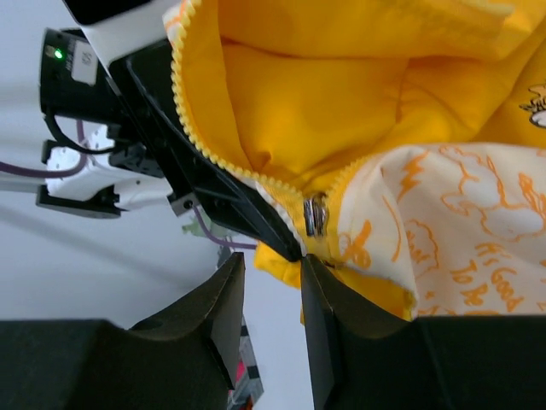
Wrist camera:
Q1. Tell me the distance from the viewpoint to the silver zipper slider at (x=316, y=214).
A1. The distance from the camera to the silver zipper slider at (x=316, y=214) is 141 mm.

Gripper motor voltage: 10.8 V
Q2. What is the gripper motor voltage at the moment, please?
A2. It is 10.8 V.

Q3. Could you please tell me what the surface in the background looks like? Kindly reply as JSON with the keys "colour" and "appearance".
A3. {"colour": "pale grey-white", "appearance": "plain and smooth, with some soft shadows"}

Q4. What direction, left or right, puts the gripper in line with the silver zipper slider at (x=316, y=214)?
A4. To line up with the silver zipper slider at (x=316, y=214), the gripper must shift right.

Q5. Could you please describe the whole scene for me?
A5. A bright yellow fabric item with a zipper lies in folds, and its white lining shows orange cartoon-like drawings and lettering. A black and white robot arm with a small green light reaches in from the left towards the zipper. The dark fingers of the camera's own gripper are at the bottom, and the background is pale and plain.

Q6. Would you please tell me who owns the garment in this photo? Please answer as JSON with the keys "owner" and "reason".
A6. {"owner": null, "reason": "I can't tell who owns it from the photo."}

